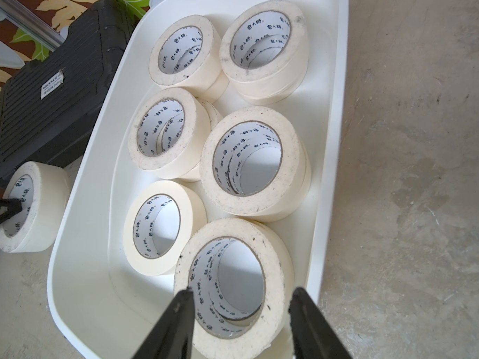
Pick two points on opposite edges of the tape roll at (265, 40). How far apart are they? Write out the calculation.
Real span ≈ 11.1 cm
Edges: (220, 61), (308, 45)
Apparent span = √((308 - 220)² + (61 - 45)²) = 89 px
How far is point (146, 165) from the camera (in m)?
0.306
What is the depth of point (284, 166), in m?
0.232
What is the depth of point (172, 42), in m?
0.377
